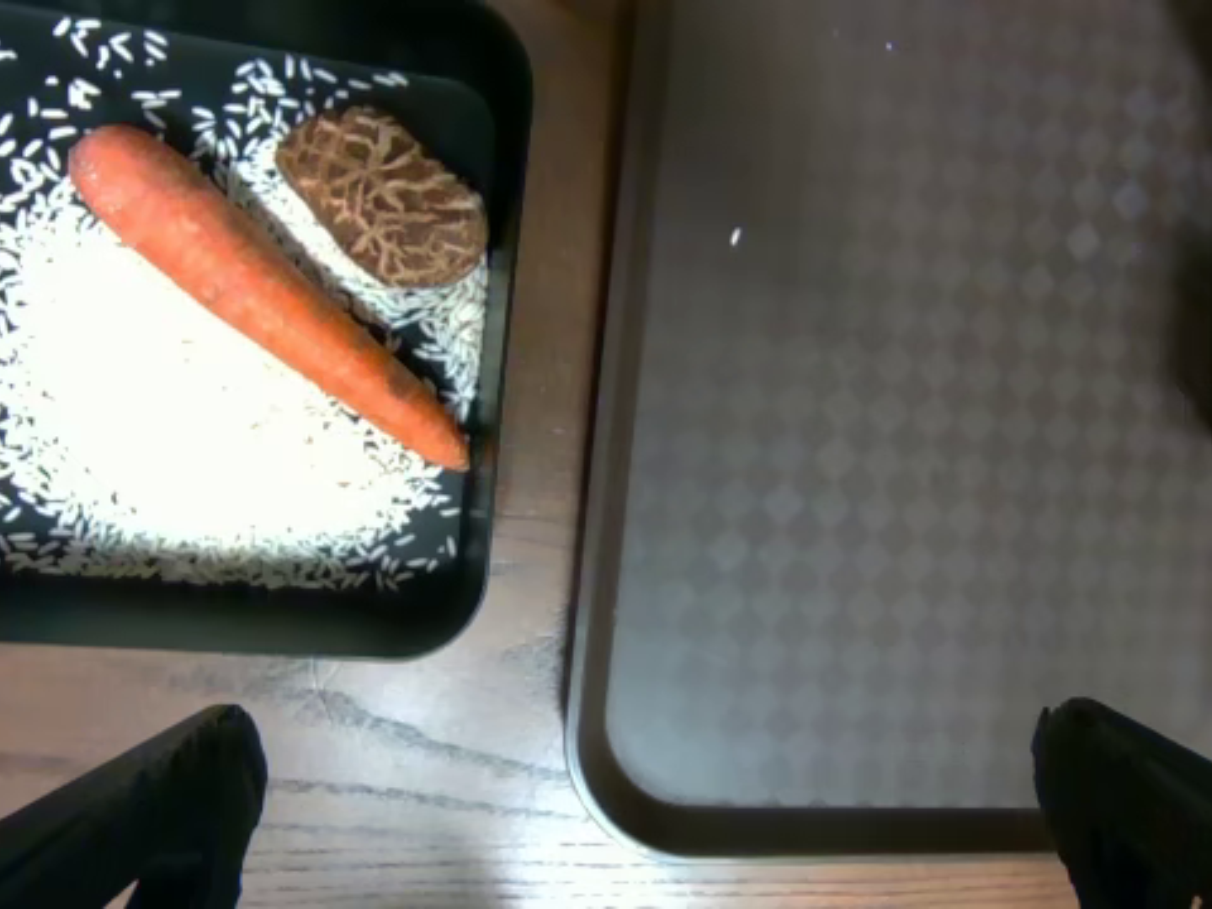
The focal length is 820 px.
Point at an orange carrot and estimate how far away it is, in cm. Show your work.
Pixel: (150, 193)
Edge pixels: (245, 333), (299, 273)
Size in pixels = √((299 - 245)² + (333 - 273)²) = 81 px
True size ≈ 2.3 cm
Depth = focal length × true size / size in pixels = 820 × 2.3 / 81 = 23.3 cm
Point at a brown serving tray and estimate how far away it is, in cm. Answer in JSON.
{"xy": [907, 516], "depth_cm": 29.8}
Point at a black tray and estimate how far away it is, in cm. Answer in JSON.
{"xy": [448, 41], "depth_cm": 24.6}
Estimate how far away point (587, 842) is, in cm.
28.5
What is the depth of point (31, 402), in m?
0.24
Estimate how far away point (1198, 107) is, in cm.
30.9
